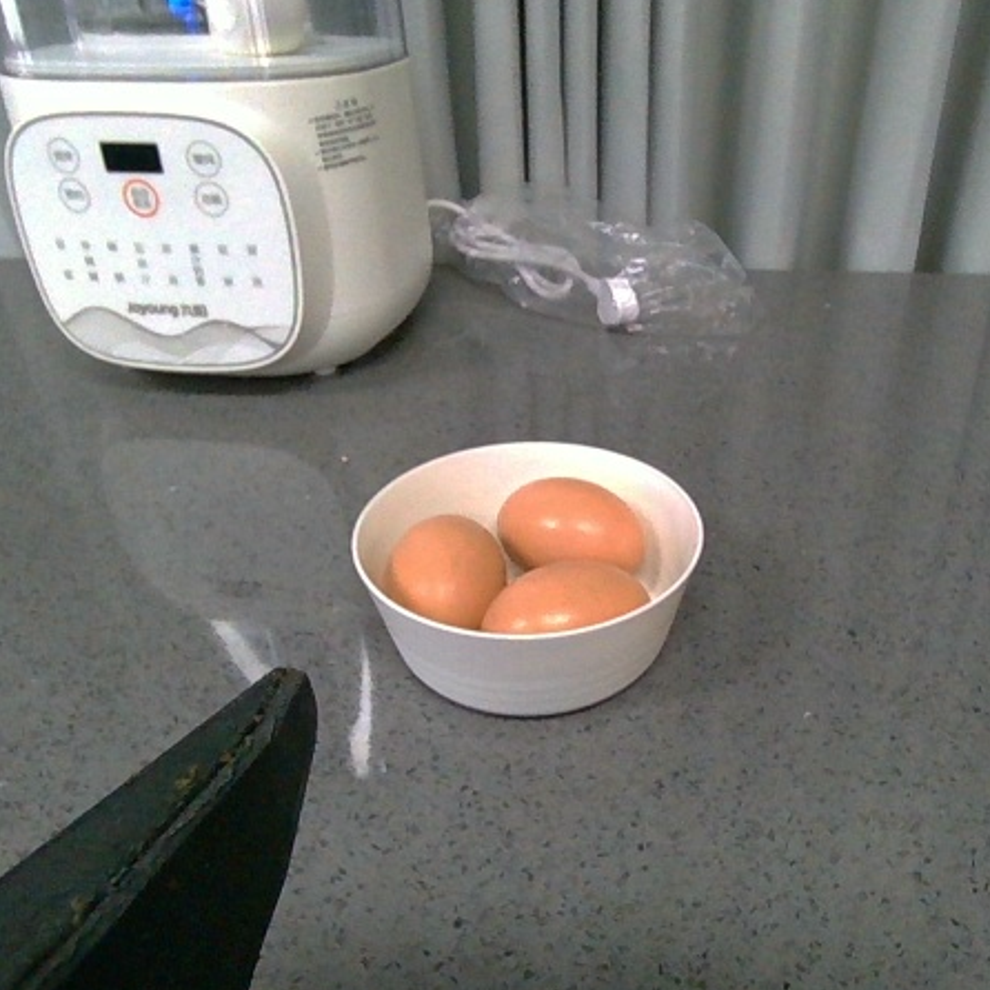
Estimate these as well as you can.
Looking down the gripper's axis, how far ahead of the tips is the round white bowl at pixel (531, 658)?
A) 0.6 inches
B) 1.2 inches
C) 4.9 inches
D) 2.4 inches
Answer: C
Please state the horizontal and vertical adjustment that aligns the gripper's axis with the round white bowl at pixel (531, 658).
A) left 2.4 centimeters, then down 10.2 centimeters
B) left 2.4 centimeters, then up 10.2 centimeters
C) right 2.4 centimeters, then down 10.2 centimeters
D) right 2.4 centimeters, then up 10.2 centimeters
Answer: A
